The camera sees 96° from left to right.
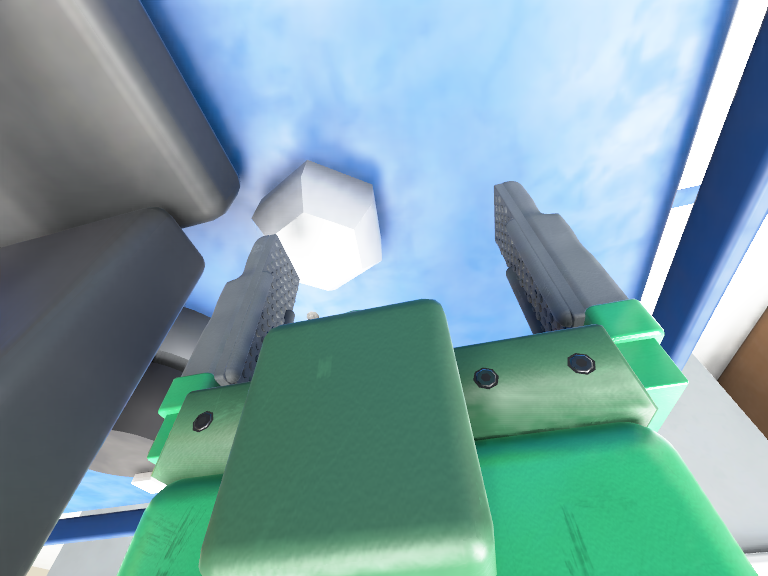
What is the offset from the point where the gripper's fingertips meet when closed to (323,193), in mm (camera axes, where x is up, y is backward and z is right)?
(24, -17, -32)

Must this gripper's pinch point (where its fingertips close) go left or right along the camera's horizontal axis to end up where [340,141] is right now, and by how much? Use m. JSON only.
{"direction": "left", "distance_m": 0.025}

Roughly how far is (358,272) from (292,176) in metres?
0.063

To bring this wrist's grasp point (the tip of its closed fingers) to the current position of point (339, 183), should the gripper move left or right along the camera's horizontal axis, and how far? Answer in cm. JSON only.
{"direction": "left", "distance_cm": 2.5}

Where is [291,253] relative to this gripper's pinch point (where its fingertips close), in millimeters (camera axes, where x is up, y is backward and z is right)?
(-5, -28, -51)

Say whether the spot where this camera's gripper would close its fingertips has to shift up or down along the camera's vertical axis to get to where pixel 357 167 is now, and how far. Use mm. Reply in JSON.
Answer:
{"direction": "up", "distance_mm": 43}

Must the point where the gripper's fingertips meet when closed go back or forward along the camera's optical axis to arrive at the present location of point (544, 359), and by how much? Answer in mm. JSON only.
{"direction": "back", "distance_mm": 89}

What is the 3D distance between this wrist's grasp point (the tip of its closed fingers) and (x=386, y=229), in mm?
63

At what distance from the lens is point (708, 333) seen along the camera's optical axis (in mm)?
1656

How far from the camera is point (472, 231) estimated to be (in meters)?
0.220

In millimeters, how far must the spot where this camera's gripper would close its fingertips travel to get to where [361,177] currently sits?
56

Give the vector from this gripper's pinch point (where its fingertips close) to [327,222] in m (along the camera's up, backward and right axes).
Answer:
(0.009, -0.016, -0.030)

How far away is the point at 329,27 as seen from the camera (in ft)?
0.490

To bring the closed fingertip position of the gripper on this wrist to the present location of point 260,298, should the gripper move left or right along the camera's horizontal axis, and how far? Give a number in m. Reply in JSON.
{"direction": "left", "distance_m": 0.046}

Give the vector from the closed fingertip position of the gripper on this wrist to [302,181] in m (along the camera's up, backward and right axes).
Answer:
(0.029, -0.014, -0.042)

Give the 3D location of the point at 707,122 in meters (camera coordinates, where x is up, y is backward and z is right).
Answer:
(0.486, -1.013, 0.950)

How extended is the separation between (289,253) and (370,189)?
5.7 centimetres

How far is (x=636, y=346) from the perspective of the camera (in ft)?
0.249

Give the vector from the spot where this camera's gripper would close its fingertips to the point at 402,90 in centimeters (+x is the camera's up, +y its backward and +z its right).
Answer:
(7.2, -1.0, 0.7)
